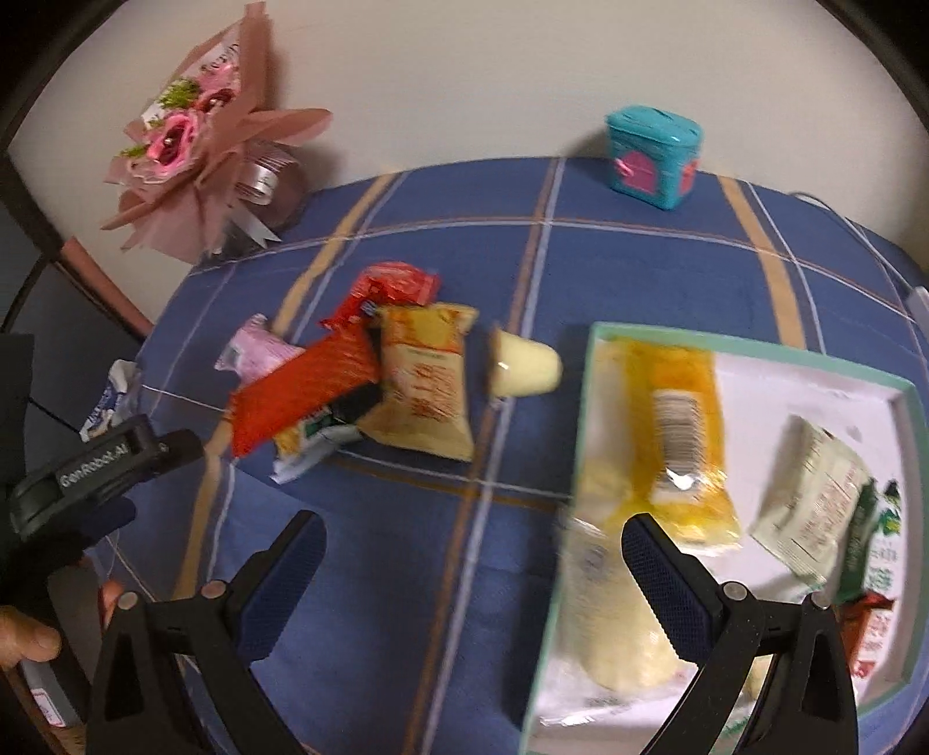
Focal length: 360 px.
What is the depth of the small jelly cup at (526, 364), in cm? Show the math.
Actual size ≈ 3.2 cm
Opposite edges: (525, 397), (527, 339)
Size in pixels = √((527 - 525)² + (397 - 339)²) = 58 px
Depth = focal length · actual size / size in pixels = 360 · 3.2 / 58 = 19.9 cm
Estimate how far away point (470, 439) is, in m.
0.197
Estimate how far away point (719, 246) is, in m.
0.225
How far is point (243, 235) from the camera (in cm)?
36.9
